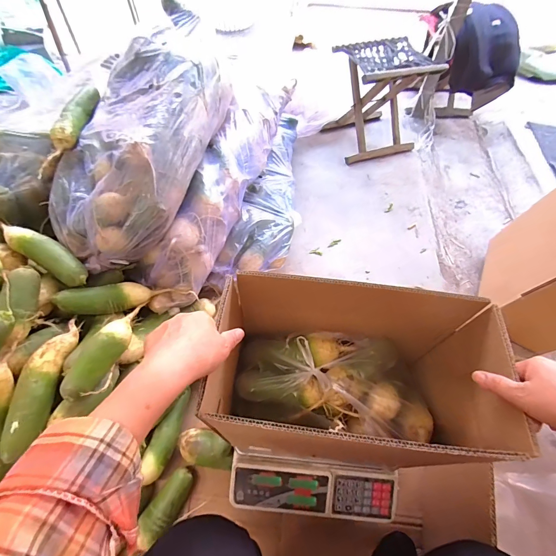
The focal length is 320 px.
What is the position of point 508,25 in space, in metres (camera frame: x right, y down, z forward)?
(0.877, -0.962, 1.238)

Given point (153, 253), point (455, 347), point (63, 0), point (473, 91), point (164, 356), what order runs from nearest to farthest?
point (164, 356)
point (455, 347)
point (153, 253)
point (473, 91)
point (63, 0)

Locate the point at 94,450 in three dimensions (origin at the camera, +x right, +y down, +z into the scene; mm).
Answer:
(-130, 122, 231)

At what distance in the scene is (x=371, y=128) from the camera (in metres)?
1.457

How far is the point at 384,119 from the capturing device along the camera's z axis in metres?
1.447

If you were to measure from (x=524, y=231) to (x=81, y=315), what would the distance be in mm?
999

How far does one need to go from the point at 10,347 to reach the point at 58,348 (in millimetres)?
71

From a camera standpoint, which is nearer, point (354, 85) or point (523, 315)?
point (523, 315)

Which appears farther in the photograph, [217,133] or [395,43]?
[395,43]

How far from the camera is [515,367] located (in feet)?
1.239

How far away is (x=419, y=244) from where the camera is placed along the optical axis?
3.463 feet

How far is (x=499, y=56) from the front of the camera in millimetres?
1277

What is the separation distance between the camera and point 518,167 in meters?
1.308

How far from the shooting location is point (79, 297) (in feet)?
2.123

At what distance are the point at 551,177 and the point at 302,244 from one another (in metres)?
1.035

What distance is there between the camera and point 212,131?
783mm

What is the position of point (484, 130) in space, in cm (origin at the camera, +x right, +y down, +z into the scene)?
(94.1, -67.0, 147.9)

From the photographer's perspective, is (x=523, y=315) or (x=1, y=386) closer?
(x=1, y=386)

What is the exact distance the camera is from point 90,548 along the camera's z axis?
0.203 m

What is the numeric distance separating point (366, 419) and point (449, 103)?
1605mm

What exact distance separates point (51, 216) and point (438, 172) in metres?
1.328

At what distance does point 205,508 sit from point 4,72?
72.77 inches

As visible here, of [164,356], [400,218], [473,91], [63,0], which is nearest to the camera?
[164,356]
